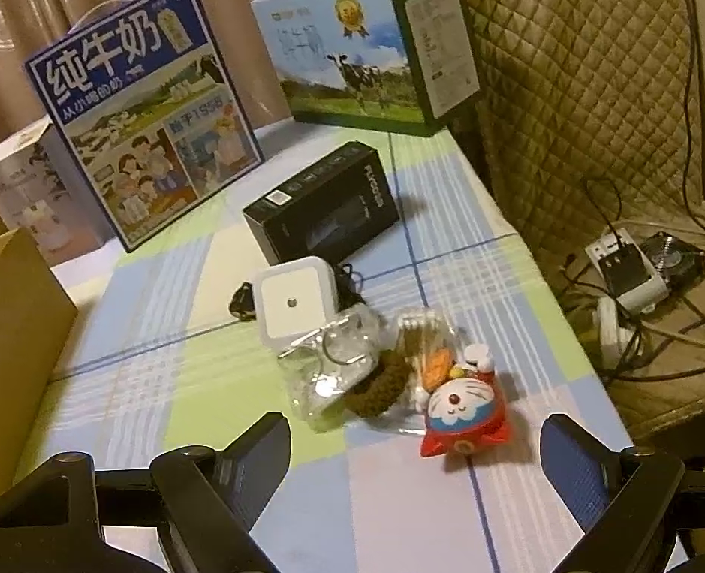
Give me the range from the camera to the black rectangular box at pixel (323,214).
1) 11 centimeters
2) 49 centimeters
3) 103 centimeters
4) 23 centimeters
2
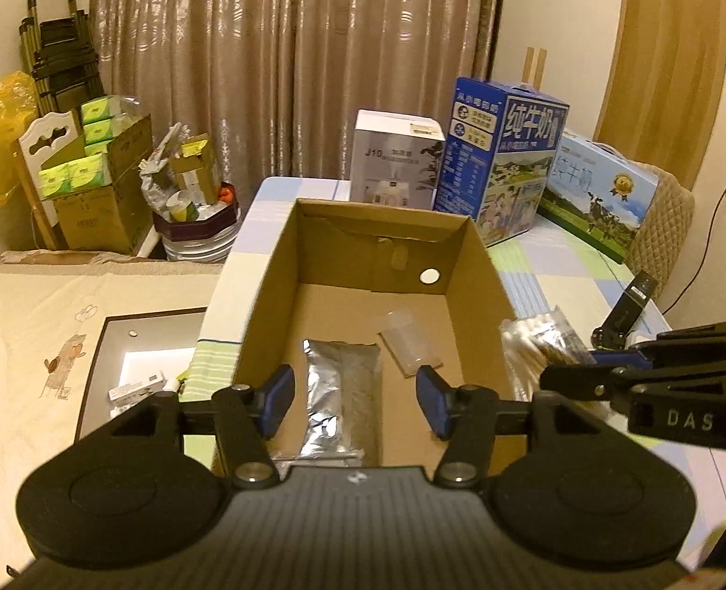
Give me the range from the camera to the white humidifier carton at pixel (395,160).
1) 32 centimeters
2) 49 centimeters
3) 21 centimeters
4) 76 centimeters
2
